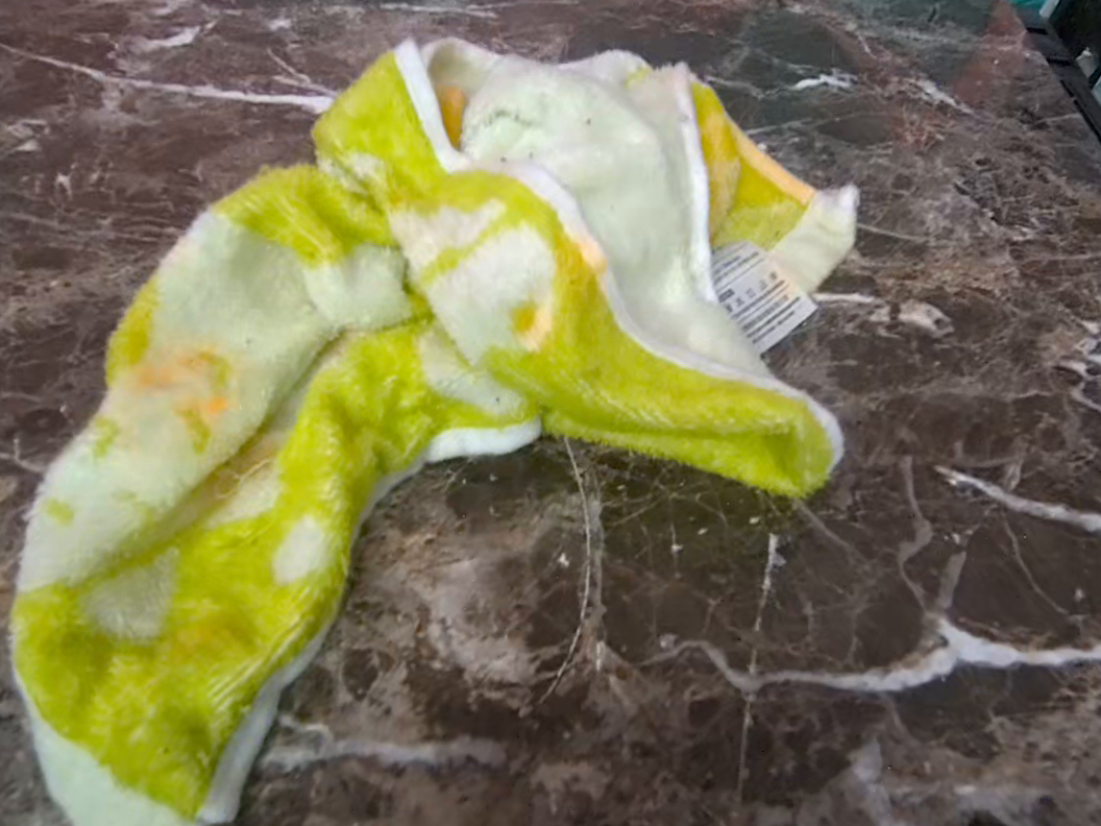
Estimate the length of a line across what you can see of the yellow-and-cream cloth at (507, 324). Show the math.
True size ≈ 23.2 cm
Opposite edges: (13, 611), (779, 168)
Size in pixels = √((779 - 13)² + (611 - 168)²) = 885 px
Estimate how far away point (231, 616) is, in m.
0.142
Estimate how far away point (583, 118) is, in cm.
18.0
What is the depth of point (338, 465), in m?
0.153
